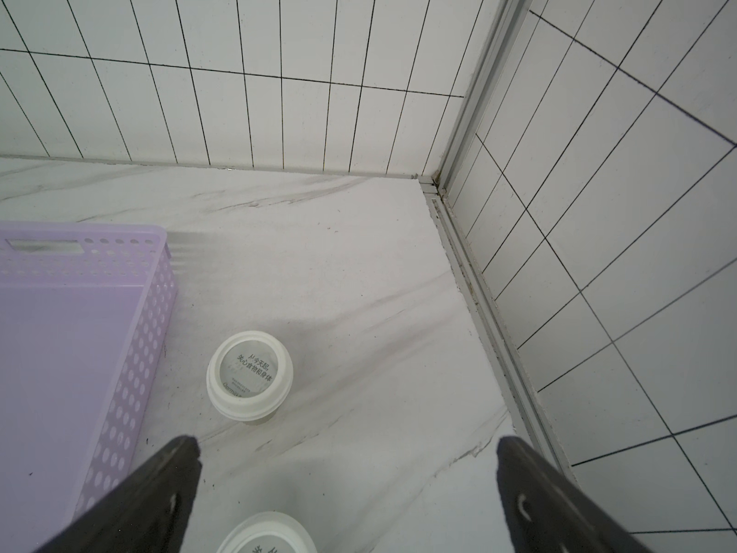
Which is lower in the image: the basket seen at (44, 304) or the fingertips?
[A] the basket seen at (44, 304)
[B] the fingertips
B
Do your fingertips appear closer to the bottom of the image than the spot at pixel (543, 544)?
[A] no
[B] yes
A
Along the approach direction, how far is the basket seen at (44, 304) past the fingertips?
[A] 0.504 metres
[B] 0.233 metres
B
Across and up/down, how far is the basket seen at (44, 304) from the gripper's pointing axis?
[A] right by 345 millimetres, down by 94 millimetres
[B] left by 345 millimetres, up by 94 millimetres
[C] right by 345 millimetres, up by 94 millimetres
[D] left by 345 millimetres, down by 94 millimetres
D
